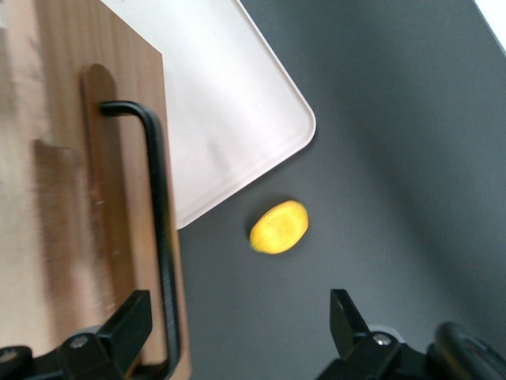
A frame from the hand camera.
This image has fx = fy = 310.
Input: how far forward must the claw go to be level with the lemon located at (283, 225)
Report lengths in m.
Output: 0.237m
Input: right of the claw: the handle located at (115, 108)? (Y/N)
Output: N
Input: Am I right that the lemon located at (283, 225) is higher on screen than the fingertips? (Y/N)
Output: Y
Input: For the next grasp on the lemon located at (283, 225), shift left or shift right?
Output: right
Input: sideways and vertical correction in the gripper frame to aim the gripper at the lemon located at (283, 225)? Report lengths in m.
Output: 0.043m to the right / 0.022m down
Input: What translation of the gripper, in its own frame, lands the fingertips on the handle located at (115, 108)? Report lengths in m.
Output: 0.076m to the left / 0.098m up / 0.041m forward
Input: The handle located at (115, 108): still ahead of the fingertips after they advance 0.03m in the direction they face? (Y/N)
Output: Y
